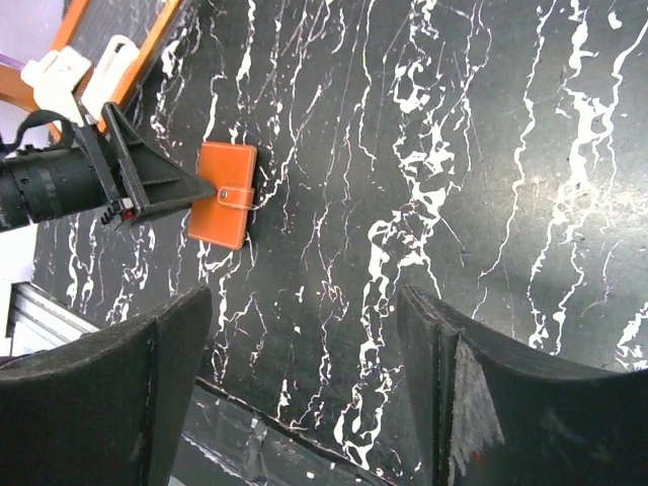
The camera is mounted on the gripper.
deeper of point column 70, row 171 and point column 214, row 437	point column 214, row 437
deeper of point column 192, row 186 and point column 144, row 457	point column 192, row 186
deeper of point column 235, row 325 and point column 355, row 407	point column 235, row 325
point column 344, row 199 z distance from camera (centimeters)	35.7
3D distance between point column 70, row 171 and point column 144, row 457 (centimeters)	31.7
